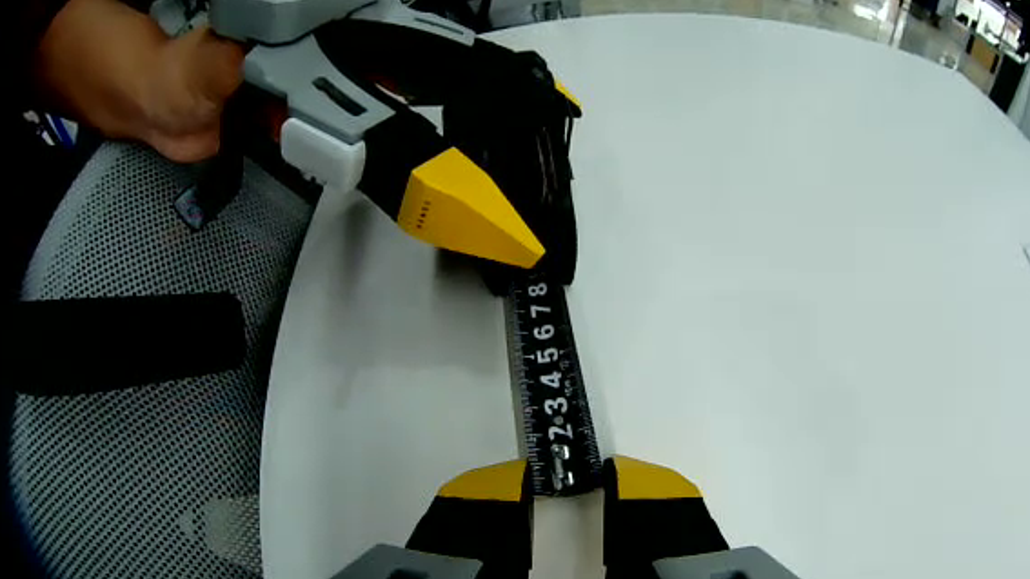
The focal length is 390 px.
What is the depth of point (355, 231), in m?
0.206
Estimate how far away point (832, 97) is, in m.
0.266
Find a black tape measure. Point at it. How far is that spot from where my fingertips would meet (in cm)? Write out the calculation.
Where the fingertips would meet: at (580, 444), depth ≈ 12.5 cm
Black tape measure: at (562, 452), depth ≈ 10.7 cm
Ahead = object depth - fingertip depth = 10.7 - 12.5 = -1.8 cm
Right of the fingertips ≈ -0.6 cm
Down from the fingertips ≈ -0.6 cm
Straight-line distance = sqrt(ahead^2 + right^2 + down^2) = sqrt((-1.8)^2 + (-0.6)^2 + (-0.6)^2) = 2.0 cm
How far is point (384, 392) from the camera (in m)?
0.145
